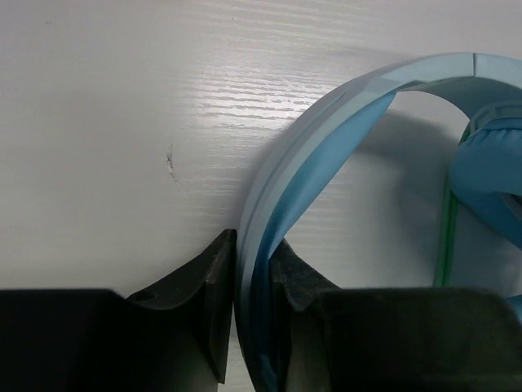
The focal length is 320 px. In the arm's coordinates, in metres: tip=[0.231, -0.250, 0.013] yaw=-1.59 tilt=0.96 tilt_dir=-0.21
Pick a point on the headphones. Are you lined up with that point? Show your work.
Headphones: at (481, 83)
Spot straight below the gripper: (248, 234)
Offset right in the image ≈ 0.072 m
Offset up in the image ≈ 0.055 m
Image right, in the arm's axes = (cos(yaw), sin(yaw)) = (cos(-1.59), sin(-1.59)) = (-0.019, -1.000)
Image up, in the arm's axes = (-sin(yaw), cos(yaw)) = (1.000, -0.019)
Move = offset right × image right + offset up × image up = 0.072 × (-0.019, -1.000) + 0.055 × (1.000, -0.019) = (0.054, -0.073) m
Target = tip + move = (0.231, -0.250) + (0.054, -0.073) = (0.285, -0.323) m
Length of the move = √(0.054² + (-0.073)²) = 0.091 m
Lined up (within 0.02 m)? 0.091 ≥ 0.02, so no
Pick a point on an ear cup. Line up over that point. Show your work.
Ear cup: at (486, 163)
Spot straight below the gripper: (248, 234)
Offset right in the image ≈ 0.093 m
Offset up in the image ≈ 0.031 m
Image right, in the arm's axes = (cos(yaw), sin(yaw)) = (cos(-1.59), sin(-1.59)) = (-0.019, -1.000)
Image up, in the arm's axes = (-sin(yaw), cos(yaw)) = (1.000, -0.019)
Move = offset right × image right + offset up × image up = 0.093 × (-0.019, -1.000) + 0.031 × (1.000, -0.019) = (0.029, -0.094) m
Target = tip + move = (0.231, -0.250) + (0.029, -0.094) = (0.260, -0.344) m
Length of the move = √(0.029² + (-0.094)²) = 0.098 m
Lined up to begin with (within 0.02 m)? 0.098 ≥ 0.02, so no
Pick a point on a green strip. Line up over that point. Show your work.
Green strip: at (449, 222)
Spot straight below the gripper: (248, 234)
Offset right in the image ≈ 0.117 m
Offset up in the image ≈ 0.004 m
Image right, in the arm's axes = (cos(yaw), sin(yaw)) = (cos(-1.59), sin(-1.59)) = (-0.019, -1.000)
Image up, in the arm's axes = (-sin(yaw), cos(yaw)) = (1.000, -0.019)
Move = offset right × image right + offset up × image up = 0.117 × (-0.019, -1.000) + 0.004 × (1.000, -0.019) = (0.002, -0.117) m
Target = tip + move = (0.231, -0.250) + (0.002, -0.117) = (0.233, -0.367) m
Length of the move = √(0.002² + (-0.117)²) = 0.117 m
Lined up to begin with (within 0.02 m)? 0.117 ≥ 0.02, so no
